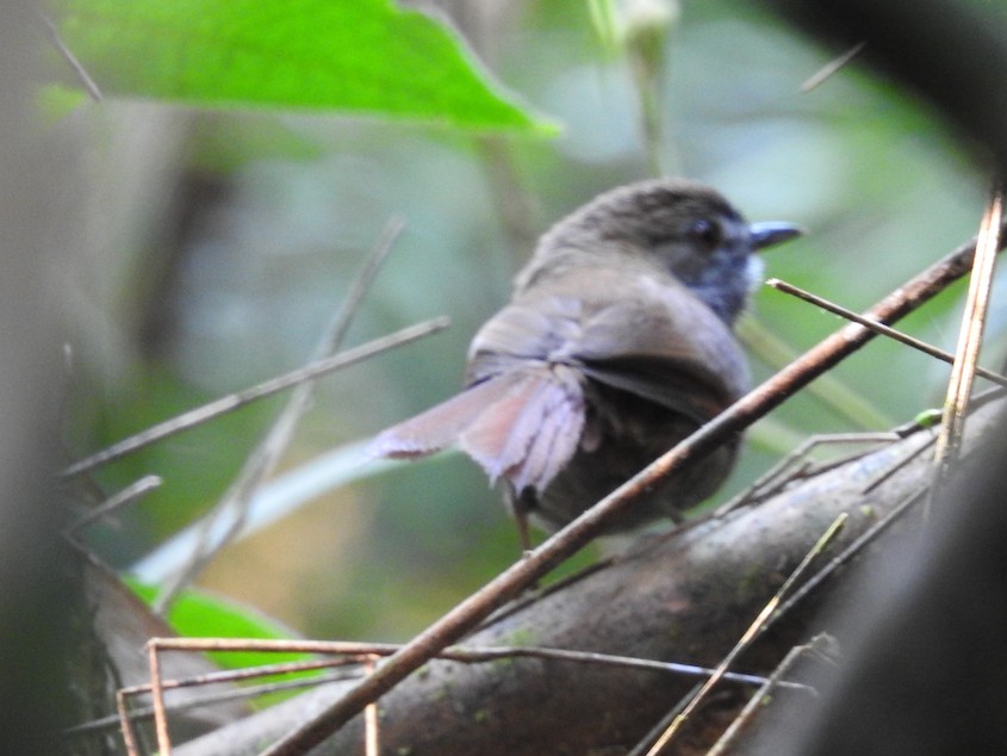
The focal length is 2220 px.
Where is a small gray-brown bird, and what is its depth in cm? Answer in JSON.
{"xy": [605, 355], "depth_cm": 40.3}
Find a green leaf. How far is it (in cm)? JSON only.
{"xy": [260, 26], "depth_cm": 37.9}
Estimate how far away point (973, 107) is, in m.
0.197
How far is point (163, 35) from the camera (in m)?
0.375
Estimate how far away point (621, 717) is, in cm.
33.8
